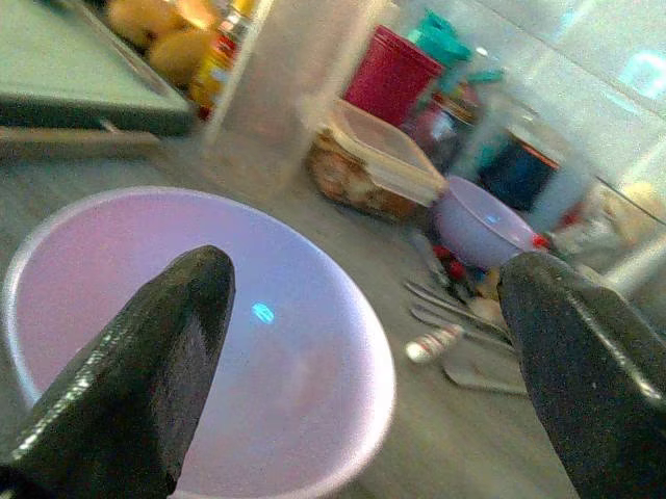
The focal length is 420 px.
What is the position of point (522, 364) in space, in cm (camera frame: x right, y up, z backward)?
(4.0, -2.6, -8.9)

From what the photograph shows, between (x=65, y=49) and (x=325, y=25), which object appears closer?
(x=325, y=25)

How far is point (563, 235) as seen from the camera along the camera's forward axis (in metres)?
0.527

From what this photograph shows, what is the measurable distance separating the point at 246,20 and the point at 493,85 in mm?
373

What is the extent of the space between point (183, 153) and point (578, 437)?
337 millimetres

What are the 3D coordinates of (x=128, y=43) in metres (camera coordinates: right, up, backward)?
(-0.207, 0.203, -0.423)

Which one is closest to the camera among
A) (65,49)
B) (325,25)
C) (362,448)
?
(362,448)

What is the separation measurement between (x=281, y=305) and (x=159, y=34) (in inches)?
13.93

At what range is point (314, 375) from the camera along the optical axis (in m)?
0.195

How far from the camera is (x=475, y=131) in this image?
599mm

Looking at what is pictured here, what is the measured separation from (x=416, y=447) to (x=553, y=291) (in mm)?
193

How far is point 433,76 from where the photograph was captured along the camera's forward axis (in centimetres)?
55.8

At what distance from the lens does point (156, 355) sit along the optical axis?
6.1cm

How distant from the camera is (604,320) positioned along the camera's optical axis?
0.223 ft

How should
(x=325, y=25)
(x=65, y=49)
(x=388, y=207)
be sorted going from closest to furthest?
(x=325, y=25)
(x=65, y=49)
(x=388, y=207)

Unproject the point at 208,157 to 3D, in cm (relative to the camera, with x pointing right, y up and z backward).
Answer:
(-9.9, 6.9, -33.4)

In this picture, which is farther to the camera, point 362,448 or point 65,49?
point 65,49

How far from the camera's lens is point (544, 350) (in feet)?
0.263

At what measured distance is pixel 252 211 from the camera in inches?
8.29

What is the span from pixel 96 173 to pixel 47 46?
14.3 cm

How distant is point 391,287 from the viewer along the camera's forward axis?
0.358 metres

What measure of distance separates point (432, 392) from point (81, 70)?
0.357 m

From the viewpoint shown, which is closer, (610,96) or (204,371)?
(204,371)
